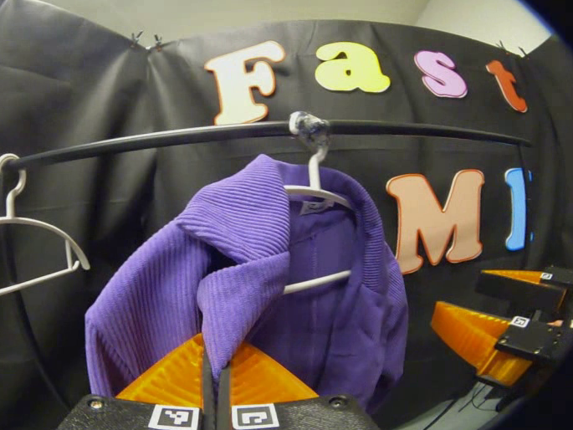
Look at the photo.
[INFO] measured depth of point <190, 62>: 76cm
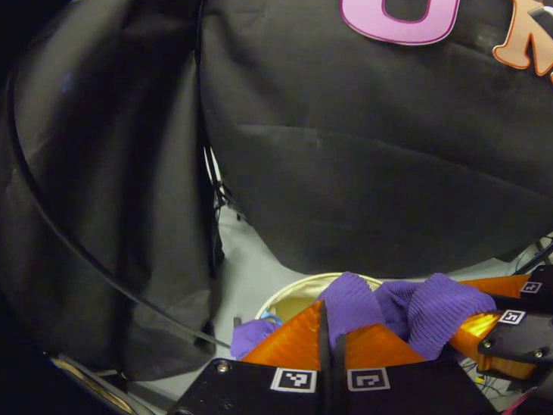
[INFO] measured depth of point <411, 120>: 39cm
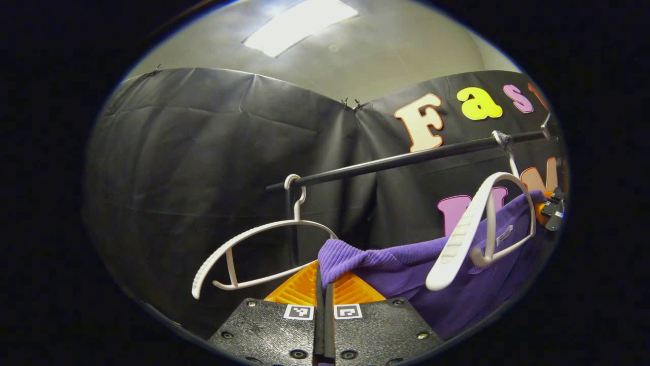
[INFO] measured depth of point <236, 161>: 44cm
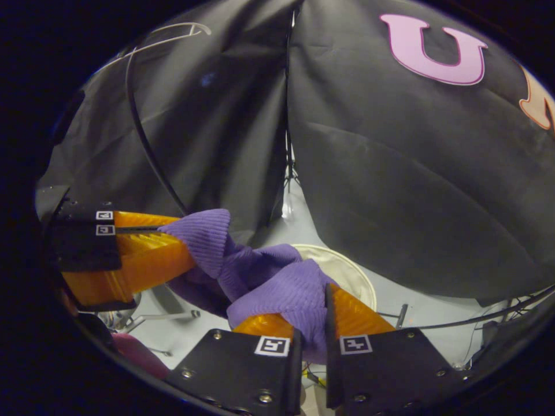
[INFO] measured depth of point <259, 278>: 15cm
